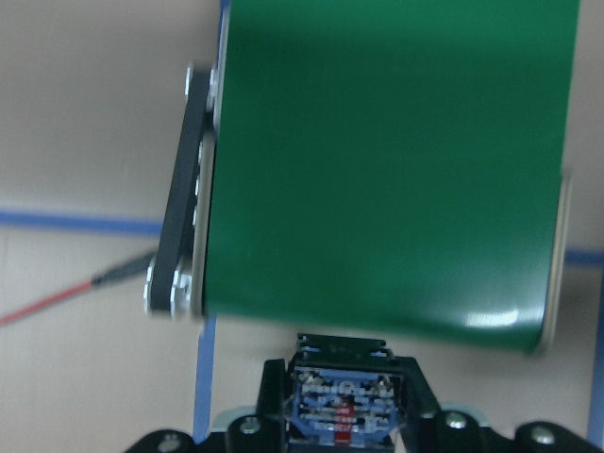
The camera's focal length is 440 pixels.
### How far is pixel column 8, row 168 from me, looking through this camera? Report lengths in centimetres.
I'd estimate 28.1 centimetres.

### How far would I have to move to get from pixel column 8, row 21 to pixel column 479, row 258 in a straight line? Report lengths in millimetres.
318 millimetres

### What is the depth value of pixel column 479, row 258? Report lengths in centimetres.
Roughly 19.5 centimetres from the viewpoint.

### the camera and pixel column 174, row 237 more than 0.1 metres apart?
Yes

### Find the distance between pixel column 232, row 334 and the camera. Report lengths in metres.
About 0.278 metres from the camera.

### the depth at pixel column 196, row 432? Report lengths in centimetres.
Around 28.0 centimetres.

